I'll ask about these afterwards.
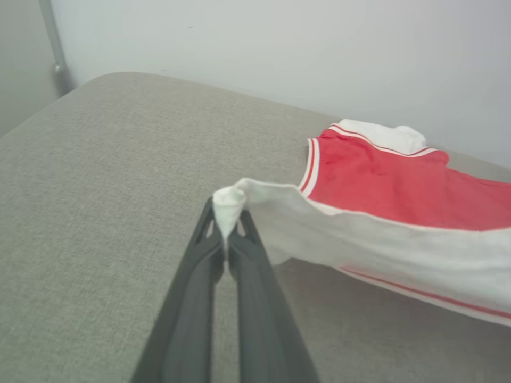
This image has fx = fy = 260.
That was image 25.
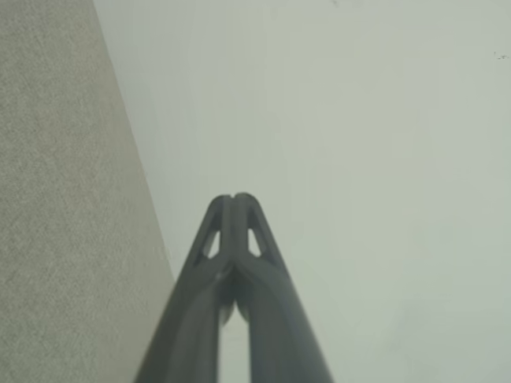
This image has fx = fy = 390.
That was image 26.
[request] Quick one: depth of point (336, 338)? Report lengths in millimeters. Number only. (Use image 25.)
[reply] 208
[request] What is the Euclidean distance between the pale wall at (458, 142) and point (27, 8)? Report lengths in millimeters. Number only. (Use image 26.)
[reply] 624
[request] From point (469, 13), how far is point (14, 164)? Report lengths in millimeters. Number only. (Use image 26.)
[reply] 569
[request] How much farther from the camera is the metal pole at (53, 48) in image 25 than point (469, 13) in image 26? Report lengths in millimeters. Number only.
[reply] 106
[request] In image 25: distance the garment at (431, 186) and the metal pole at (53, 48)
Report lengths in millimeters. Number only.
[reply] 876
